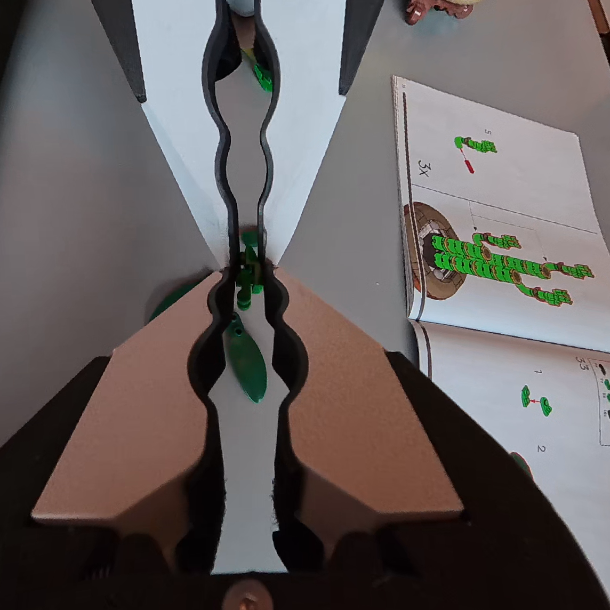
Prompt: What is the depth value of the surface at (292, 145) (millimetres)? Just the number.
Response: 136

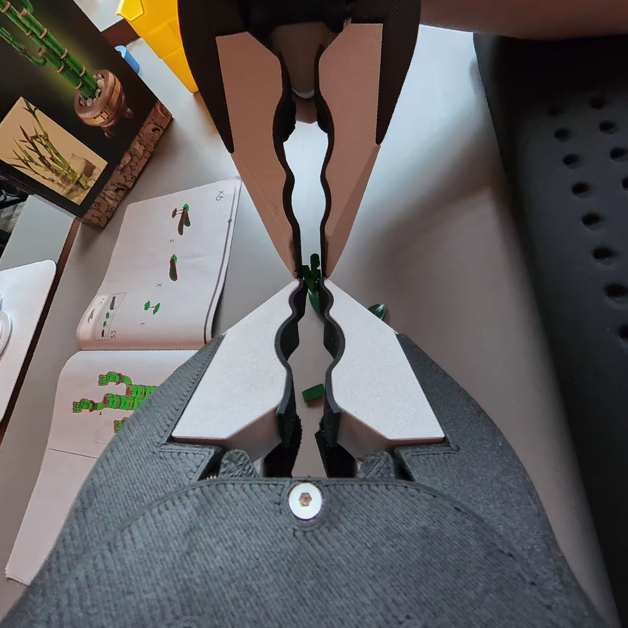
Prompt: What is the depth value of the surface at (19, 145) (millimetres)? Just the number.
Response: 277

